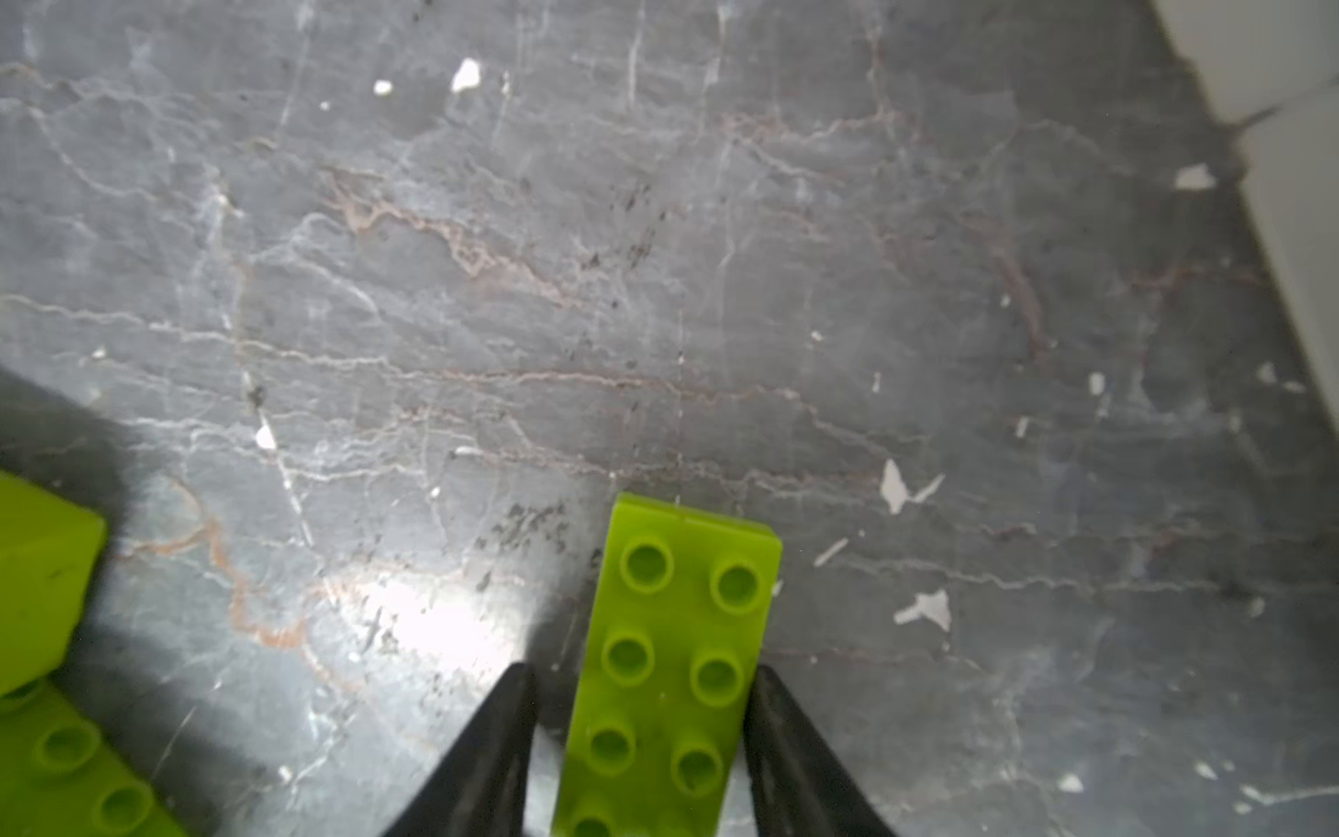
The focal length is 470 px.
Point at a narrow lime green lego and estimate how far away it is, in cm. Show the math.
Location: (690, 568)
Endpoints: (584, 663), (746, 698)
Apparent span = sqrt((746 - 584)^2 + (698 - 663)^2) = 166 px
Actual span: about 2.9 cm
Distance from the camera = focal length * actual span / apparent span = 470 * 2.9 / 166 = 8.2 cm
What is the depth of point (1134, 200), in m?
0.087
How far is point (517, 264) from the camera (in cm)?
9.2
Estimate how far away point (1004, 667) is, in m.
0.095
